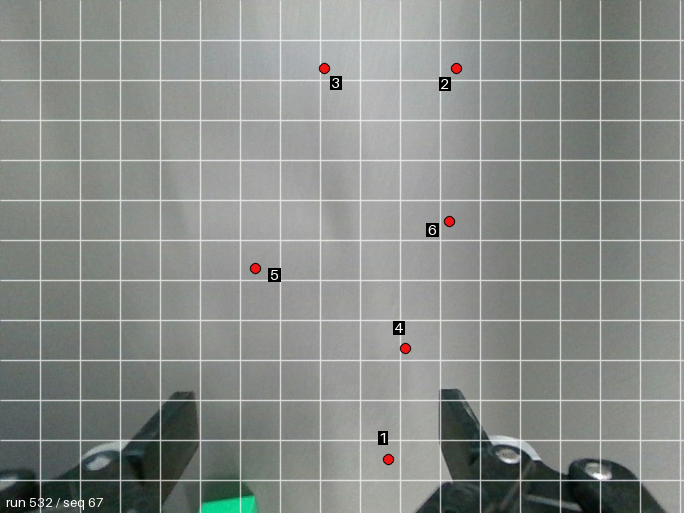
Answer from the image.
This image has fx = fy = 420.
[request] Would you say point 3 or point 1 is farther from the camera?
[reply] point 1
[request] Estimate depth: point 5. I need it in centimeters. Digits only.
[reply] 24.5
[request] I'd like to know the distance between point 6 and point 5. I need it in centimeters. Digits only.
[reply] 11.8
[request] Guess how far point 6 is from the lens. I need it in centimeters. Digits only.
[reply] 24.5
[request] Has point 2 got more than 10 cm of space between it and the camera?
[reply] yep
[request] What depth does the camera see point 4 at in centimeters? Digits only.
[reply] 26.0
